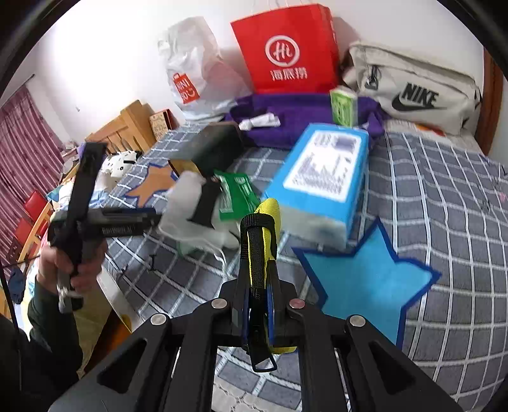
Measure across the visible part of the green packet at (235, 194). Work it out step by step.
Physical size ≈ 4.6 cm
Edge pixels: (219, 196), (253, 192)
Size in pixels = √((253 − 219)² + (196 − 192)²) = 34 px
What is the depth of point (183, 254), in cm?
24.6
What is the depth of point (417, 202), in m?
0.186
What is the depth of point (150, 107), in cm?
82.3
